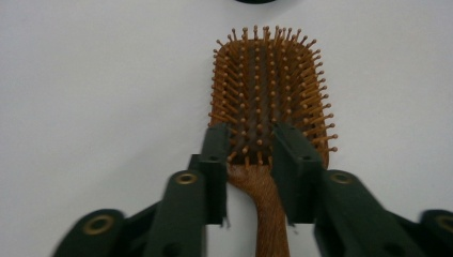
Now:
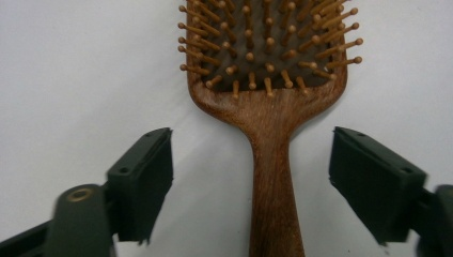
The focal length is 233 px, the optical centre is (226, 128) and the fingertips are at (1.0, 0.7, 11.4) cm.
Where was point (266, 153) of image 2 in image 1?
[268, 214]
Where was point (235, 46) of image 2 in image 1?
[248, 132]
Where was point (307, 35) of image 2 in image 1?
[298, 118]
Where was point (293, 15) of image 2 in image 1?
[289, 104]
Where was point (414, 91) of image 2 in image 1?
[380, 172]
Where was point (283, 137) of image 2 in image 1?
[281, 203]
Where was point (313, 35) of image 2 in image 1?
[304, 118]
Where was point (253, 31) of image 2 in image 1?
[262, 122]
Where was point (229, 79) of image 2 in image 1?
[242, 155]
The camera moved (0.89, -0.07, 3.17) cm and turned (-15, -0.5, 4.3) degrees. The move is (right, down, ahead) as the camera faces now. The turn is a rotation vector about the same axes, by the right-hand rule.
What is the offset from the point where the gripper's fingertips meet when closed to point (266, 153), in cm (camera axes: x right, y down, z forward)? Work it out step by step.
Match in image 1: (268, 214)
Lens distortion: small
With the camera's turn undone = (268, 214) rotated by (15, 0.5, -4.3) degrees = (271, 146)
Disparity in y = 146 - 153 = -7 px, too small to triangulate
Depth by eye ~ 9.9 cm
Right of the camera = (x - centre x) * depth / focal length = (266 - 226) * 9.9 / 233 = 1.7 cm
Down from the camera = (y - centre y) * depth / focal length = (153 - 128) * 9.9 / 233 = 1.1 cm
Offset = (right, down, depth) - fingertips = (1.7, 1.1, 9.9) - (1.0, 0.7, 11.4) = (0.7, 0.4, -1.5) cm
If I closed now, would that point be between the fingertips? yes
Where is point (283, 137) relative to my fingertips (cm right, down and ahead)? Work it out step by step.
Match in image 1: (281, 203)
Lens distortion: small
With the camera's turn undone = (281, 203) rotated by (15, 0.5, -4.3) degrees = (284, 136)
Disparity in x = 284 - 283 = 1 px, too small to triangulate
Depth by eye ~ 10.1 cm
Right of the camera = (x - centre x) * depth / focal length = (283 - 226) * 10.1 / 233 = 2.5 cm
Down from the camera = (y - centre y) * depth / focal length = (137 - 128) * 10.1 / 233 = 0.4 cm
Offset = (right, down, depth) - fingertips = (2.5, 0.4, 10.1) - (1.0, 0.7, 11.4) = (1.5, -0.3, -1.3) cm
If I closed now, would that point be between the fingertips? yes
